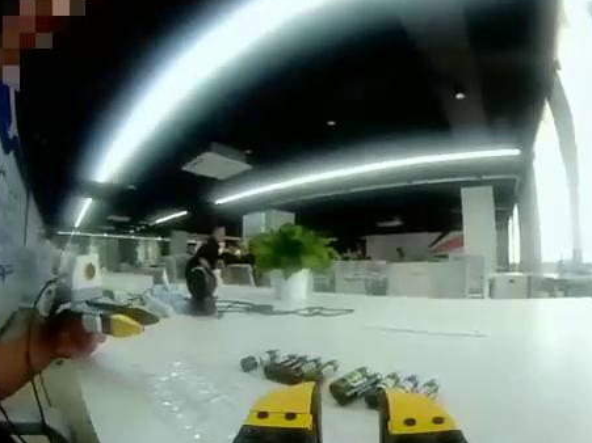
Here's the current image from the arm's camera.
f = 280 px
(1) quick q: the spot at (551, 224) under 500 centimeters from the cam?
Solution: yes
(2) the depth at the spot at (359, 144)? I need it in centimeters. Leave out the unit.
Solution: 395.2
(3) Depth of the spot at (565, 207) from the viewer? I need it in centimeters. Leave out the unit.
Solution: 194.3
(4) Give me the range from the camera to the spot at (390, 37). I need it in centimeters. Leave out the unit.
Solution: 196.0
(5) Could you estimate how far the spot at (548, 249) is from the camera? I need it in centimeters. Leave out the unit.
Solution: 252.9
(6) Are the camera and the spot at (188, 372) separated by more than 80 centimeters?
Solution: no
